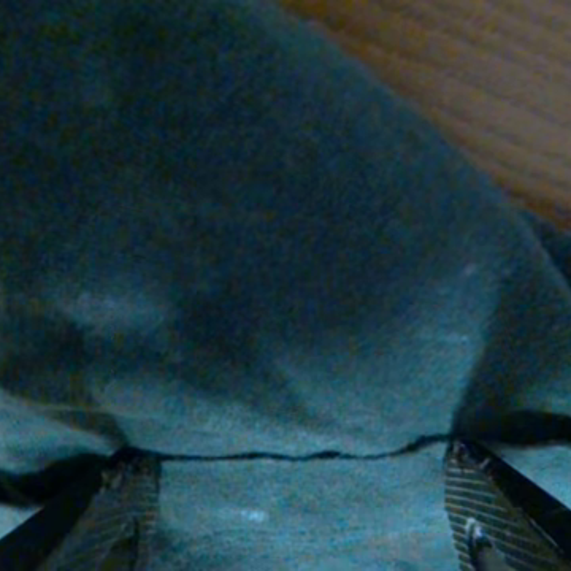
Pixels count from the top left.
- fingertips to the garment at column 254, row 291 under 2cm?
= Nope.
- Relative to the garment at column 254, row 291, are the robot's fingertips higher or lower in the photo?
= Lower.
